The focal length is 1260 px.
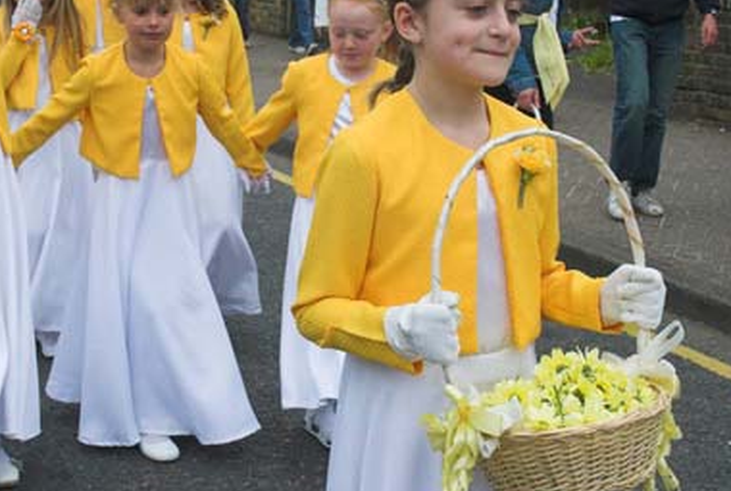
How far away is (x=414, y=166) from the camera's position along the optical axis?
8.25 feet

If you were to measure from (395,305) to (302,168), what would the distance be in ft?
7.90

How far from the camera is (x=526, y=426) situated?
7.57 ft

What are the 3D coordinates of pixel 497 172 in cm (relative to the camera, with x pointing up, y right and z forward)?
(15, 27, 258)

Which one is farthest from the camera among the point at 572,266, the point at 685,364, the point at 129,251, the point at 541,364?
the point at 572,266

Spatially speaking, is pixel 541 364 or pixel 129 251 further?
pixel 129 251

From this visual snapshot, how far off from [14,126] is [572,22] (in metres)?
10.3

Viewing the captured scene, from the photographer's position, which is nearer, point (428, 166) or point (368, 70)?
point (428, 166)

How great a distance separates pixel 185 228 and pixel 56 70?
170cm

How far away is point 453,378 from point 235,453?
2.41 m

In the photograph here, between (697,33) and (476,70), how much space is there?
31.4 ft

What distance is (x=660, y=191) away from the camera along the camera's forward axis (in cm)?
874

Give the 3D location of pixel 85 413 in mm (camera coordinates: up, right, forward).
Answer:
(-644, -1076, 4823)

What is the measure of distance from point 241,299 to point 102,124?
5.23 feet

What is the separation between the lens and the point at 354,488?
106 inches

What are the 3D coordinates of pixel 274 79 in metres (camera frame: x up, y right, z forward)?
(1.87, -1.03, 14.15)

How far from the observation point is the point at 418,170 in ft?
8.26

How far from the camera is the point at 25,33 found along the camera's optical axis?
552cm

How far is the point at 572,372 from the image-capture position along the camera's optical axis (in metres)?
2.47

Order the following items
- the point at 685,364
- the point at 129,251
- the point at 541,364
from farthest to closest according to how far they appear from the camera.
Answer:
the point at 685,364, the point at 129,251, the point at 541,364

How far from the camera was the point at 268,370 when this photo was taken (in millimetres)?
5689

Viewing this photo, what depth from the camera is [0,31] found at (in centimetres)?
629

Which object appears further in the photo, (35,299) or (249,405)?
(35,299)
